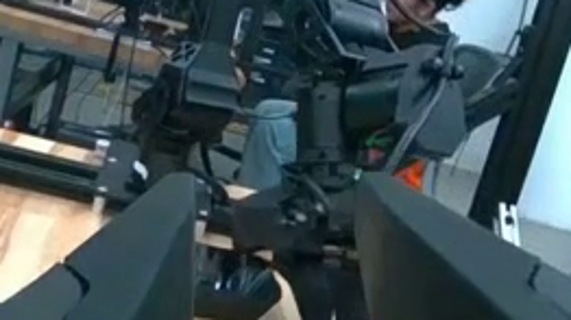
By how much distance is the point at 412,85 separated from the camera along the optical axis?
1.692 ft

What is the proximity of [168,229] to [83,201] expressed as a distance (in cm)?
68.7

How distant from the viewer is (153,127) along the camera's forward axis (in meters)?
0.74

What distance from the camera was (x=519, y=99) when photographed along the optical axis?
29.82 inches

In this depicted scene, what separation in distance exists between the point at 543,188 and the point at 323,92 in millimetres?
3510

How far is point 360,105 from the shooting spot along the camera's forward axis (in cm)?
52.2

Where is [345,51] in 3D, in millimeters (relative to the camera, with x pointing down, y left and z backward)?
(-81, -43, -522)

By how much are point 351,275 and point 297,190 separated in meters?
0.08

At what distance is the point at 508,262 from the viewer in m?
0.08

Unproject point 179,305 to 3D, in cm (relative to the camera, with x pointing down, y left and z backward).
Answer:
(1.8, 1.3, -8.8)

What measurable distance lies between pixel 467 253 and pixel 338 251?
1.507 ft

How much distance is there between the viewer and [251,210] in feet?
1.80

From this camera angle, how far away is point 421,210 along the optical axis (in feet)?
0.31

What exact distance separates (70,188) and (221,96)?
18.8 cm

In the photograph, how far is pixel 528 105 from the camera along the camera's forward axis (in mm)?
758

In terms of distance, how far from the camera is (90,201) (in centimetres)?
74.4

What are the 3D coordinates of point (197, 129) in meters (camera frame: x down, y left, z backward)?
(-0.033, 0.094, -0.742)

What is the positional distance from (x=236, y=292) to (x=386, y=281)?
493mm
